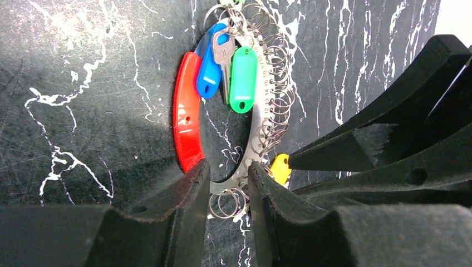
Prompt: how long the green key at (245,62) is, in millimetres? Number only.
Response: 48

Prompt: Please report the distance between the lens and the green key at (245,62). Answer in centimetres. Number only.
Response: 17.3

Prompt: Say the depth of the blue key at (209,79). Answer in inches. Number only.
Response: 6.2

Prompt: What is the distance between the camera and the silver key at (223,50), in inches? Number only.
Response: 6.3

